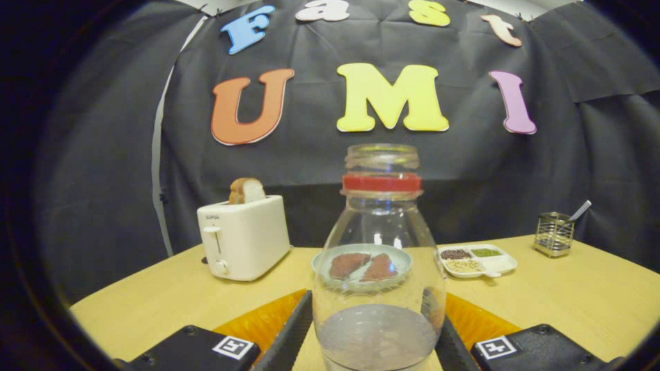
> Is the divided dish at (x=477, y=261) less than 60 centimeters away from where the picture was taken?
Yes.
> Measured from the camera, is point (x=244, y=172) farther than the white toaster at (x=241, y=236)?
Yes.
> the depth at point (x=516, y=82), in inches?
22.7 inches.
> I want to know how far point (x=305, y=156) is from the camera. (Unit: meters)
0.656 meters.
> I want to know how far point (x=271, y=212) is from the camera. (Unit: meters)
0.479 meters.
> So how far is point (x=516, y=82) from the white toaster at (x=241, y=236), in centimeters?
106.2 centimeters.
